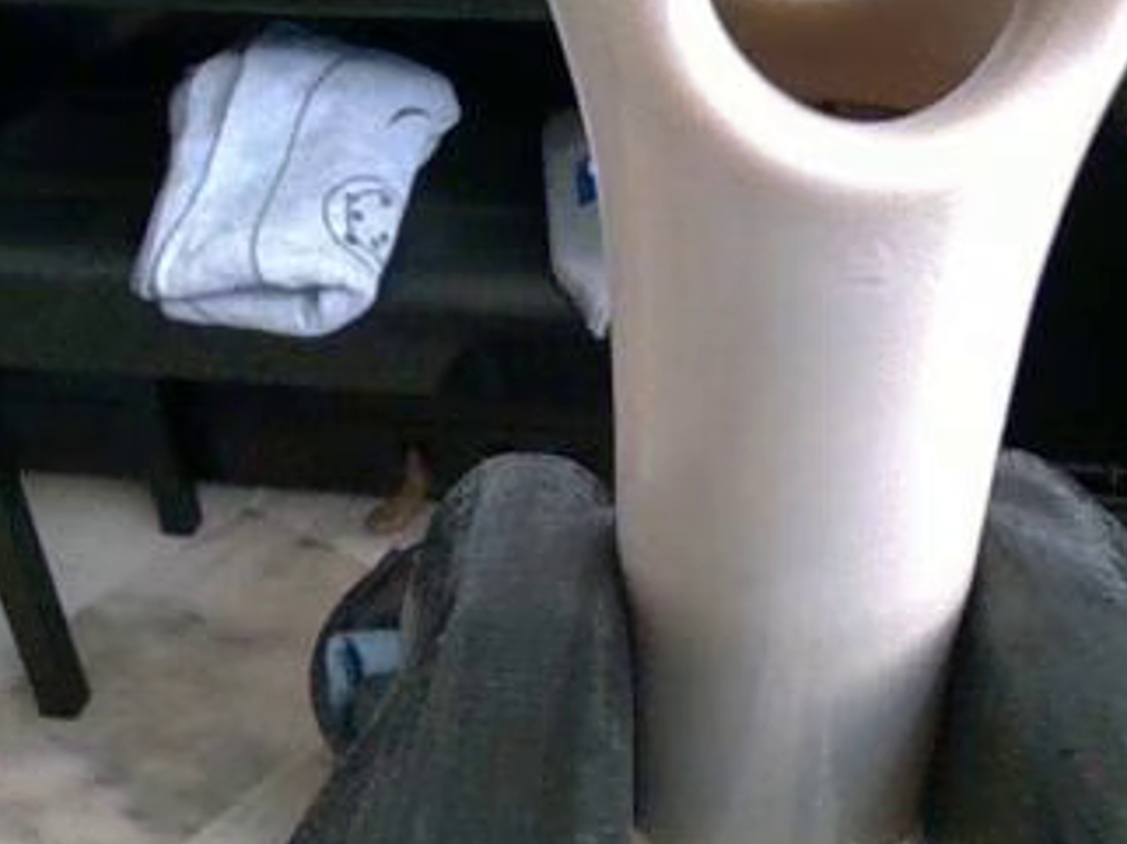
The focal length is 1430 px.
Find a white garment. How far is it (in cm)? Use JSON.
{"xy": [309, 134], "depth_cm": 89.6}
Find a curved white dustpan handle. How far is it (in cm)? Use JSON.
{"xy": [820, 278], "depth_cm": 6.4}
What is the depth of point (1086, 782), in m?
0.07
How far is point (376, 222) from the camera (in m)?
0.88
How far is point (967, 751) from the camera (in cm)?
8.0
